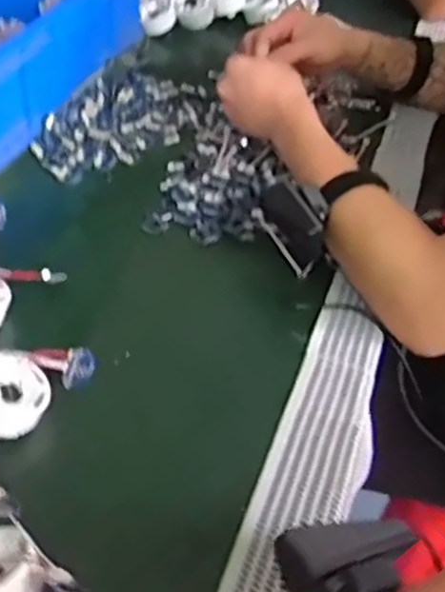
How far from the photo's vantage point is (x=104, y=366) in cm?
54.7

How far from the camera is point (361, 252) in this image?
58.2 cm

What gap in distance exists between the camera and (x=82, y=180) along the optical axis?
712 millimetres

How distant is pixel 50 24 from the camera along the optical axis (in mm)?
734

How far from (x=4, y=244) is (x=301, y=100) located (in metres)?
0.308

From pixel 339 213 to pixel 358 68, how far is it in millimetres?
309

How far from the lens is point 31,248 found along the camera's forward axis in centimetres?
62.6

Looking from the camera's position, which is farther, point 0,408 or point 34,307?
point 34,307

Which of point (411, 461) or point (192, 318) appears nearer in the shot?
point (192, 318)

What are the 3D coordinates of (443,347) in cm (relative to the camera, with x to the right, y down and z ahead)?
(17.0, 3.9, 56.4)

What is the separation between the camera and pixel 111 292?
59.8 cm

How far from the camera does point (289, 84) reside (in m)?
0.655

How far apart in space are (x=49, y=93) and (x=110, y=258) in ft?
0.863

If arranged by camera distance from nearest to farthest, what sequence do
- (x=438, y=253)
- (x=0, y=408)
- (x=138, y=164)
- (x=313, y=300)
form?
(x=0, y=408)
(x=438, y=253)
(x=313, y=300)
(x=138, y=164)

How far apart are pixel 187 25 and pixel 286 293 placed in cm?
57.1

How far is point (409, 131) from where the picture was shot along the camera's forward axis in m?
0.856

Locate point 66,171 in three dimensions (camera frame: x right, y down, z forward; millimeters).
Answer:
(-165, -131, 716)

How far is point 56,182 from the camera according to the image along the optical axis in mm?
705

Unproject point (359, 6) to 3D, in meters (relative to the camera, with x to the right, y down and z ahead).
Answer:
(0.231, -0.489, 1.159)

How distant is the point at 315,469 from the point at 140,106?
49.4 cm

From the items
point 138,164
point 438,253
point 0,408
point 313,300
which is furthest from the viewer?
point 138,164

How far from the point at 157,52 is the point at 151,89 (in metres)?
0.180

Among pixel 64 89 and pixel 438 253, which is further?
pixel 64 89
